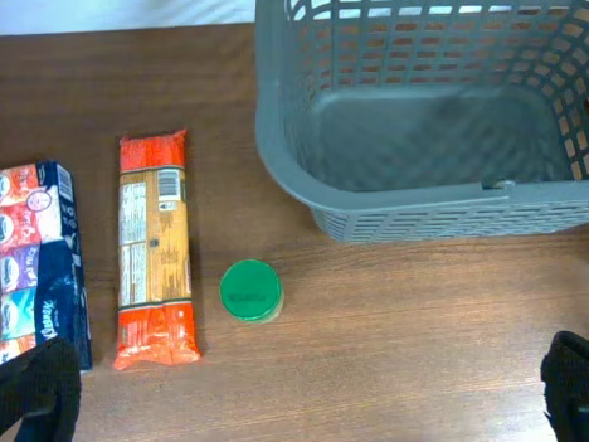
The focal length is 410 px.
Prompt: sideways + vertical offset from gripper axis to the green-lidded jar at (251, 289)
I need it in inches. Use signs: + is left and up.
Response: 3.7, -7.7

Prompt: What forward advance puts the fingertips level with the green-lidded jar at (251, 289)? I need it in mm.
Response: 295

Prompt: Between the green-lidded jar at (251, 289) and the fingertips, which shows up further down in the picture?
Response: the fingertips

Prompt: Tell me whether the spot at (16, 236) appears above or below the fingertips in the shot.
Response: above

